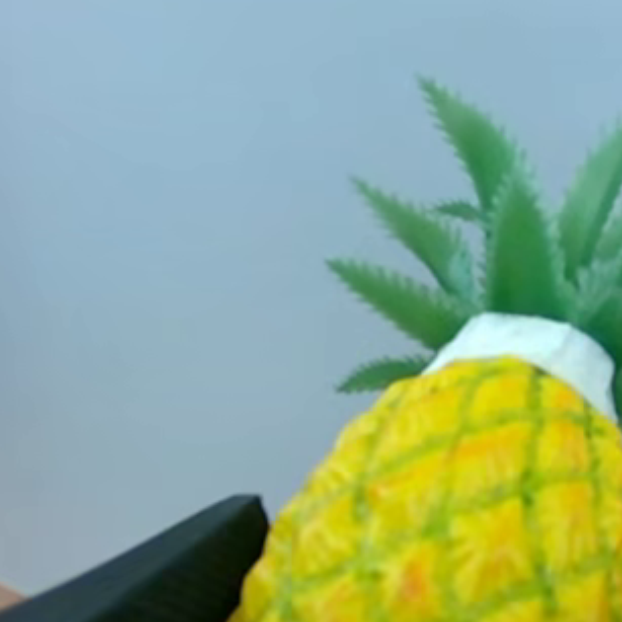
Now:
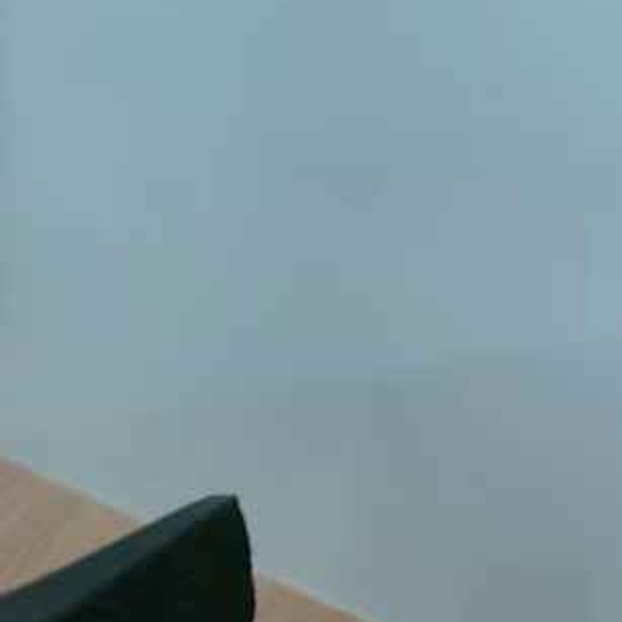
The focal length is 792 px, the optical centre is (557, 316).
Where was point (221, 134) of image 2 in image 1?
[355, 310]
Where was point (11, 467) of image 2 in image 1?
hidden
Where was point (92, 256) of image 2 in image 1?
[252, 416]
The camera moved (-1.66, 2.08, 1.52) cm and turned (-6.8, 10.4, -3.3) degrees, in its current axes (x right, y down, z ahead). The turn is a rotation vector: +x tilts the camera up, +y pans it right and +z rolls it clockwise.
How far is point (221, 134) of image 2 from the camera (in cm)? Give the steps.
In image 1: (355, 310)
Lens distortion: small
Corrected for the turn = (355, 310) rotated by (6.8, -10.4, 3.3) degrees = (193, 195)
Disparity in y = 195 − 134 = 61 px
Pixels from centre = 195 − 316 = -121 px
Depth = (focal length × move down − pixels from centre × move ahead) ÷ disparity = (792 × 2.08 − (-121) × 1.52) ÷ 61 = (1647.36 − (-183.92)) ÷ 61 = 1831.28 ÷ 61 = 30.0 cm
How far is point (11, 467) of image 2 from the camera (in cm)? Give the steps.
In image 1: hidden, so can't triangulate
Depth ≈ 54.8 cm
